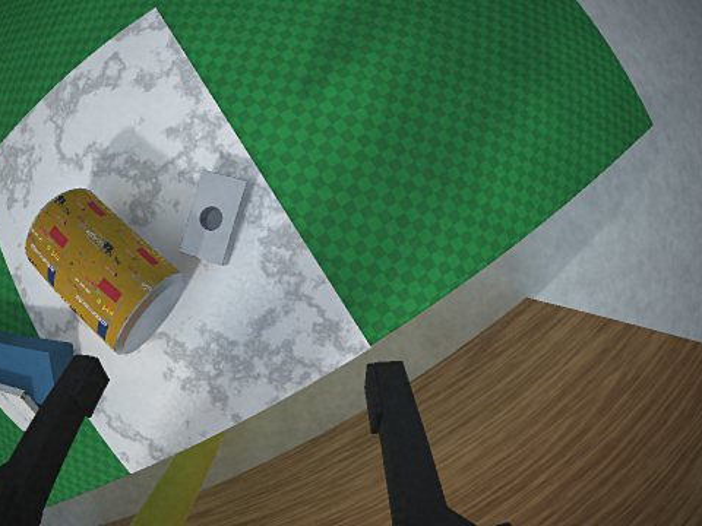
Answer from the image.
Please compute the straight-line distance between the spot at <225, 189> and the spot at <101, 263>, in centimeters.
10.0 cm
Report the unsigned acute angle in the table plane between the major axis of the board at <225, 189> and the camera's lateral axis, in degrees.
73 degrees
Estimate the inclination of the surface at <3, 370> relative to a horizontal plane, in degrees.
0 degrees
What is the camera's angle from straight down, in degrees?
6 degrees
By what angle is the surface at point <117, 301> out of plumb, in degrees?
77 degrees
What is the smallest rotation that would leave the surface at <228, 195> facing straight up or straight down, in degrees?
0 degrees
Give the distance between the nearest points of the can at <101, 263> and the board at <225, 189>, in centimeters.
1.1 cm
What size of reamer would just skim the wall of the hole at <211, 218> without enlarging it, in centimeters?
1.8 cm
